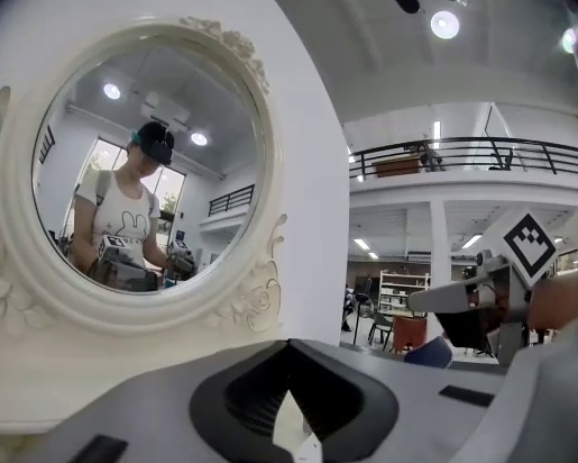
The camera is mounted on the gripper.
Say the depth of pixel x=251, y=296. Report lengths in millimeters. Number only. 351
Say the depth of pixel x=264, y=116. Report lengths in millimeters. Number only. 436
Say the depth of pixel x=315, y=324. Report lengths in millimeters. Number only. 634
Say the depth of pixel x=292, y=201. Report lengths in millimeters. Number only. 520
